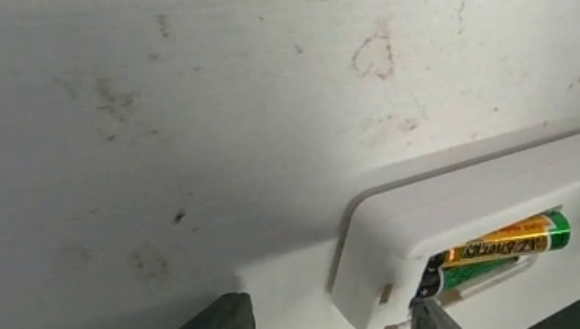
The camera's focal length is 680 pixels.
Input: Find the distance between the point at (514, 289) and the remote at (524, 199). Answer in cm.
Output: roughly 9.6 centimeters
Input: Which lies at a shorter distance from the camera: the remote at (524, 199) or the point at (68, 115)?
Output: the point at (68, 115)
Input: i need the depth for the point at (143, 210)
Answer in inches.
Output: roughly 4.8 inches
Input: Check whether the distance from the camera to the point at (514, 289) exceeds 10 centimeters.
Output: yep
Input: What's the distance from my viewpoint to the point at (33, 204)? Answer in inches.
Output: roughly 4.3 inches
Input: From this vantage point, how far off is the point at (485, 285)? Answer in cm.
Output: roughly 18.1 centimeters
